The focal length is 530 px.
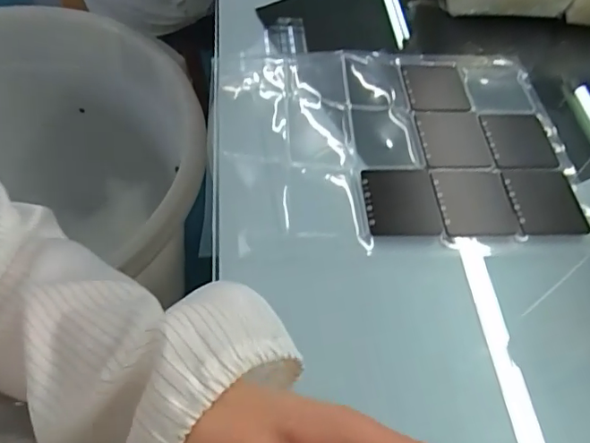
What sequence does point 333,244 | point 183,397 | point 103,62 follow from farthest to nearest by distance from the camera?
1. point 103,62
2. point 333,244
3. point 183,397

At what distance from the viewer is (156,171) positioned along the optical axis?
2.918 feet

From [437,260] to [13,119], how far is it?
2.461 ft

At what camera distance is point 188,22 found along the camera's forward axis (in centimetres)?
83.4

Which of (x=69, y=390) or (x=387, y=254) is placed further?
(x=387, y=254)

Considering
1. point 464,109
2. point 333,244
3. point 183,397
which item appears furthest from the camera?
point 464,109

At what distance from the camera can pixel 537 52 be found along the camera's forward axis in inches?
20.11

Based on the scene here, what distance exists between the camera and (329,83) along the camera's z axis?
1.361 ft

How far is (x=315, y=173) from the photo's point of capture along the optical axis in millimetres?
371

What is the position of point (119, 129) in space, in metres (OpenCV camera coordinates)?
(-0.285, -0.150, 0.841)

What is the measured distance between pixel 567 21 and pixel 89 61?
0.619 m

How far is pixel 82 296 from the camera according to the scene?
28.9 cm

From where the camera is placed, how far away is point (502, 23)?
50.6cm

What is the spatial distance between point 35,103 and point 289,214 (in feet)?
2.084

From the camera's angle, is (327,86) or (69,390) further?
(327,86)

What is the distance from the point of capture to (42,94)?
804 mm

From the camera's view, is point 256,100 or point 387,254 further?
point 256,100

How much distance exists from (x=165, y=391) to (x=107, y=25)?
2.202 ft

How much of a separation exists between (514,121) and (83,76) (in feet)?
2.032

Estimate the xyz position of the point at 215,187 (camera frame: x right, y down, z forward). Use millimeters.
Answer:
(-54, -24, 358)

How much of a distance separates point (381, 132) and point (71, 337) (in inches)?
10.12

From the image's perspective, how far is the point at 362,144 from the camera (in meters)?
0.395

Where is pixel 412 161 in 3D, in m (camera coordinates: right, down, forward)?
(0.086, -0.045, 0.392)
